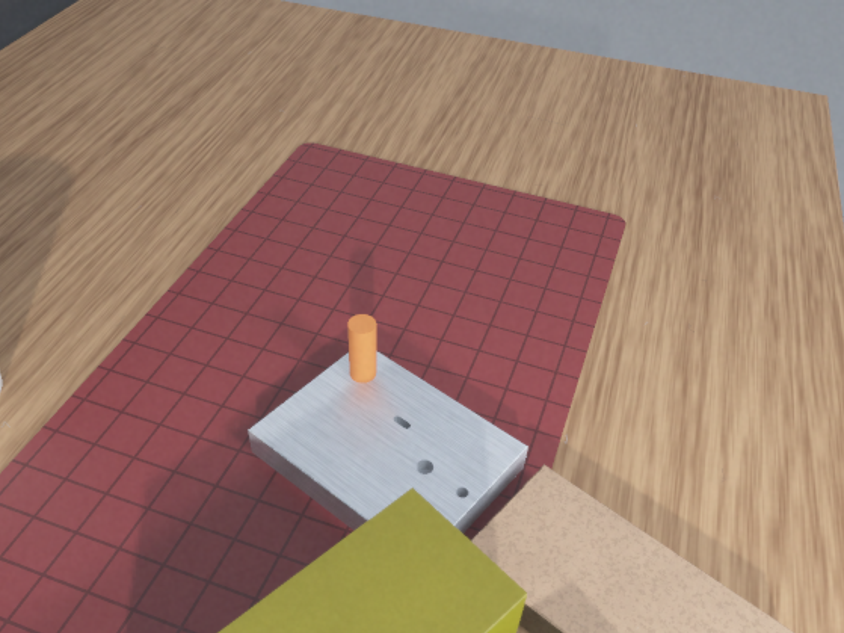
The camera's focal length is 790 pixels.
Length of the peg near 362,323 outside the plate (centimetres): 4 centimeters
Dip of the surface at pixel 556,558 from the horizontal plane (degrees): 0°
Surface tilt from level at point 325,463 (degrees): 0°
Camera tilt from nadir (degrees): 47°
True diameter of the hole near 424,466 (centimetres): 1 centimeter
